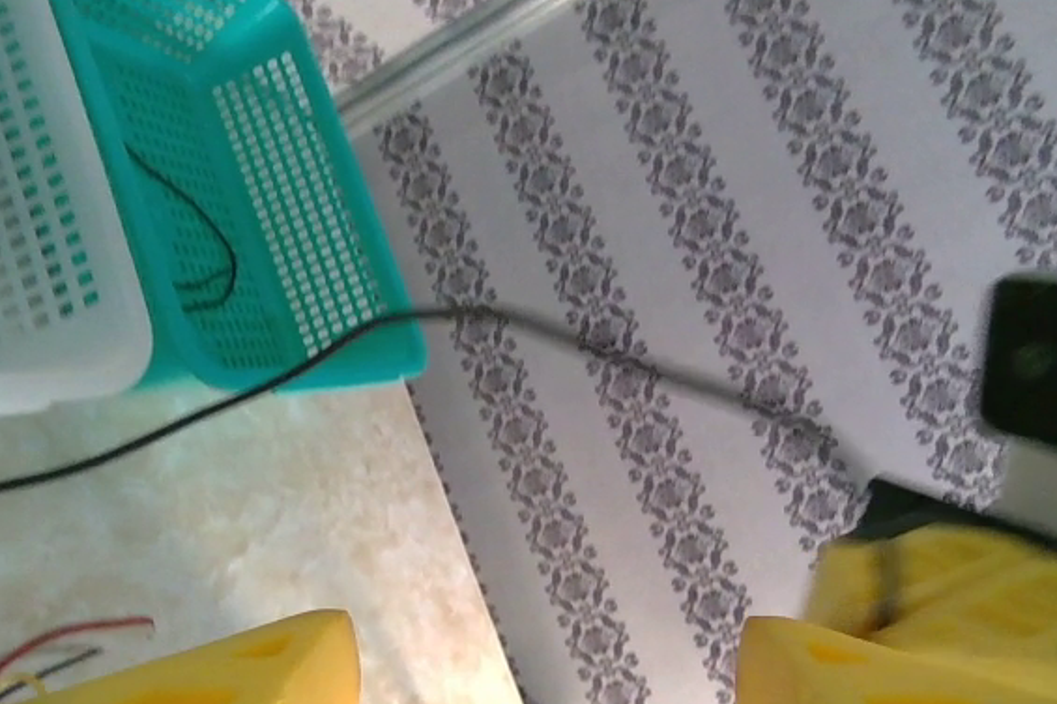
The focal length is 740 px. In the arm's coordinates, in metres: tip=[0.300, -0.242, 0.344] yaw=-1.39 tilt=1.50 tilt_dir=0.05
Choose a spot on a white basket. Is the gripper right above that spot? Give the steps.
White basket: at (53, 324)
Where the gripper would land: left of the image
Gap right in the image ~ -0.034 m (as if seen from straight overhead; perspective puts the point's pixel right of the landing spot)
Gap up in the image ~ 0.241 m
Image right, in the arm's axes = (cos(yaw), sin(yaw)) = (cos(-1.39), sin(-1.39)) = (0.180, -0.984)
Image up, in the arm's axes = (-sin(yaw), cos(yaw)) = (0.984, 0.180)
Move = gap right * image right + gap up * image up = -0.034 * (0.180, -0.984) + 0.241 * (0.984, 0.180) = (0.231, 0.077) m
Goal = tip + move = (0.300, -0.242) + (0.231, 0.077) = (0.531, -0.165) m
Distance to move = sqrt(0.231**2 + 0.077**2) = 0.243 m
Lined up (within 0.02 m)? 0.243 >= 0.02, so no
